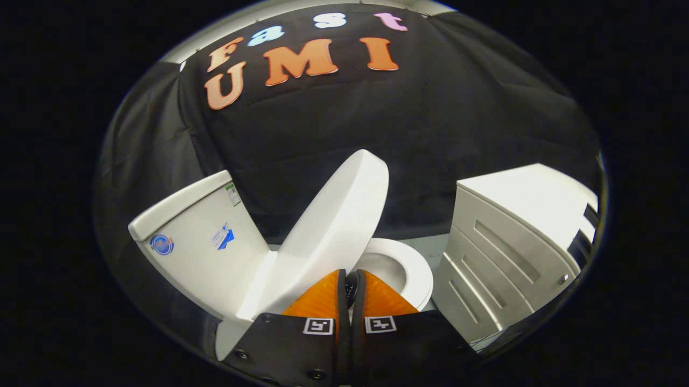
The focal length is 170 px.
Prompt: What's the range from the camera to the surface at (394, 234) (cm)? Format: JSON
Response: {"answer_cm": 126.5}

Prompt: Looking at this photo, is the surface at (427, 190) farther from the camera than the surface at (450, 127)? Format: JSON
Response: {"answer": true}

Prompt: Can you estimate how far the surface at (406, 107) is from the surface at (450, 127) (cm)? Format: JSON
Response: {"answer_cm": 32.5}

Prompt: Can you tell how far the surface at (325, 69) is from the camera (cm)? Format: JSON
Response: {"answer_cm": 70.8}

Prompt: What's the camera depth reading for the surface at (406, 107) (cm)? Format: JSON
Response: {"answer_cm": 82.9}

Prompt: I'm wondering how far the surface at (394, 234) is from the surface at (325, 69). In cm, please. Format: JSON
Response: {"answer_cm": 137.1}

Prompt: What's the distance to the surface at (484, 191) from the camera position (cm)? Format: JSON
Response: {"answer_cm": 31.3}

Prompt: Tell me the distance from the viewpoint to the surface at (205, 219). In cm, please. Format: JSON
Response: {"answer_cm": 32.7}

